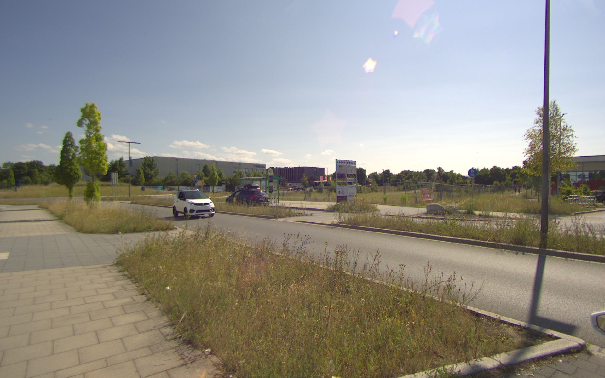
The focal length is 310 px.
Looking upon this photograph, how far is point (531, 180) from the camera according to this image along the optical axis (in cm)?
3201

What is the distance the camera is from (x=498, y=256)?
6.68m

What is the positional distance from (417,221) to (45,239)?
36.7ft

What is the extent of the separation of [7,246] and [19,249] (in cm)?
70

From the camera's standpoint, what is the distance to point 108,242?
8642 millimetres

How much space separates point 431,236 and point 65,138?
28.7m

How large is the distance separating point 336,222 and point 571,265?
739 centimetres

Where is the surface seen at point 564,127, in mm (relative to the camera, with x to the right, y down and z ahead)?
(16538, -3912, 19767)

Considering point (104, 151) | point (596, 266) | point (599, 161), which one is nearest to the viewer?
point (596, 266)

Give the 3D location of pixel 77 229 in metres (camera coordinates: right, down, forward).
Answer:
(-8.10, 1.31, 11.08)

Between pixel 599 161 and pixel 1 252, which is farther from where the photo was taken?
pixel 599 161

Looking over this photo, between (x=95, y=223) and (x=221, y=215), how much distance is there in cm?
618

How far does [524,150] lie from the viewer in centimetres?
2070

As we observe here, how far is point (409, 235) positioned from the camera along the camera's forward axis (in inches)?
364

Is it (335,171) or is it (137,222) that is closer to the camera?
(137,222)

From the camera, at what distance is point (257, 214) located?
1622 cm

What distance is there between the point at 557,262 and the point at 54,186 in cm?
6005

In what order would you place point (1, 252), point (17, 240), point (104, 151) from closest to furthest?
point (1, 252)
point (17, 240)
point (104, 151)

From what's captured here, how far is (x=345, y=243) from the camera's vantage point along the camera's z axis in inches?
331

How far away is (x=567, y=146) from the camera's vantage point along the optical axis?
19.1m

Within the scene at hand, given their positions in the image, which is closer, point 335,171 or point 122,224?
point 122,224

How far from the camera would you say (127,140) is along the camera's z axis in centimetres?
3892

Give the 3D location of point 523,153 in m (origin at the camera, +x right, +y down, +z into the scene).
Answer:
(14.62, -2.40, 20.70)
